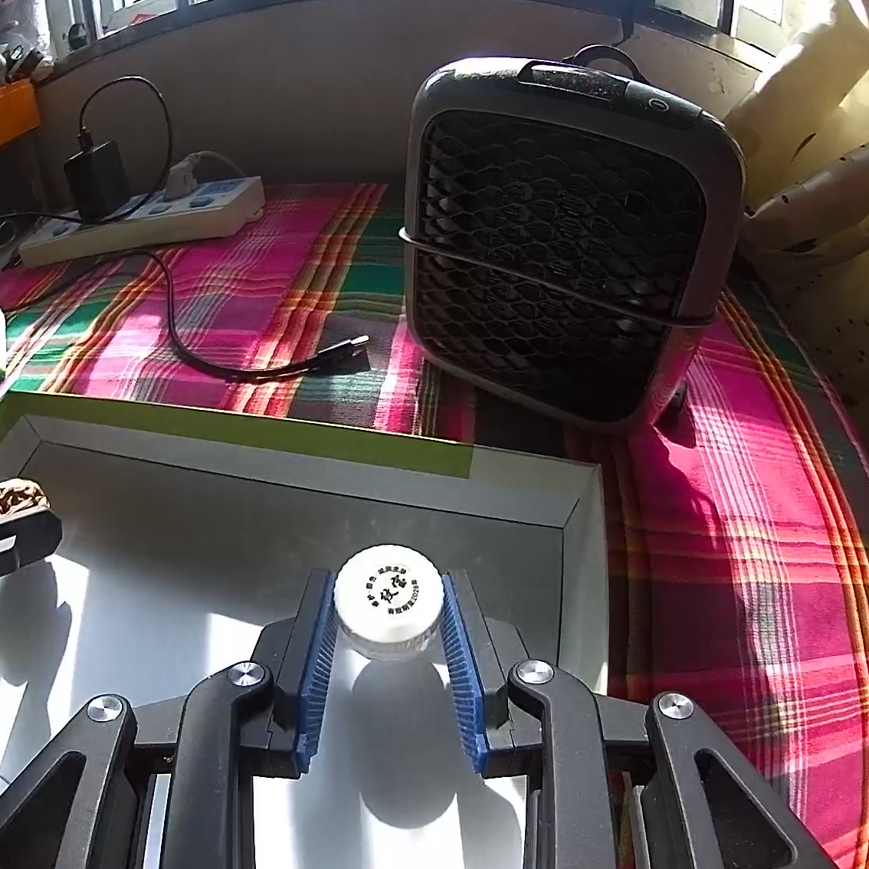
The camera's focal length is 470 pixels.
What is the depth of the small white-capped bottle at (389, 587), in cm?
11.8
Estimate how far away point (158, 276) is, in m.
0.28
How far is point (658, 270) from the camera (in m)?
0.11
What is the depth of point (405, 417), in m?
0.18
